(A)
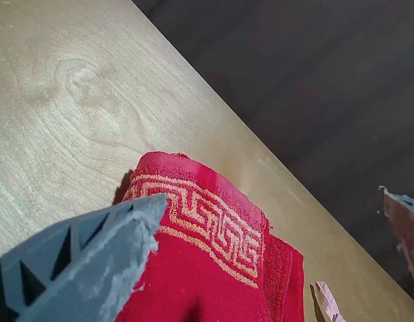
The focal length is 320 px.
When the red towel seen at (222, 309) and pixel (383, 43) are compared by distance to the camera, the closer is the red towel seen at (222, 309).
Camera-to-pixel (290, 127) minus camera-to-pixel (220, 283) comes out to thirty-two inches.
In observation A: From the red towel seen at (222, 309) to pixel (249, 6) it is thirty-four inches.
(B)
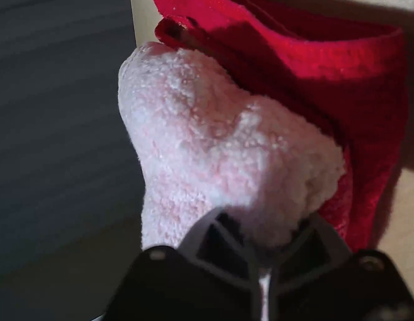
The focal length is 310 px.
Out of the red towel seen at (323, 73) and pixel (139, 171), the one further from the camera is pixel (139, 171).
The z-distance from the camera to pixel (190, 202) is five inches.
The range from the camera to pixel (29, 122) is forty-five inches.
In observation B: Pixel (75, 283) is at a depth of seventy-nine inches.
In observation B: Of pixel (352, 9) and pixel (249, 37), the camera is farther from pixel (249, 37).
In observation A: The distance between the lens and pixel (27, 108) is ten inches.
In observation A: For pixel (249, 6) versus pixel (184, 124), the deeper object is pixel (249, 6).
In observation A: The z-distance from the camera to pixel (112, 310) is four inches.
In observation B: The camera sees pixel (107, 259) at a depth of eighty-two inches.
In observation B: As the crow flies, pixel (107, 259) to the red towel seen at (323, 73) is eighty-seven inches.
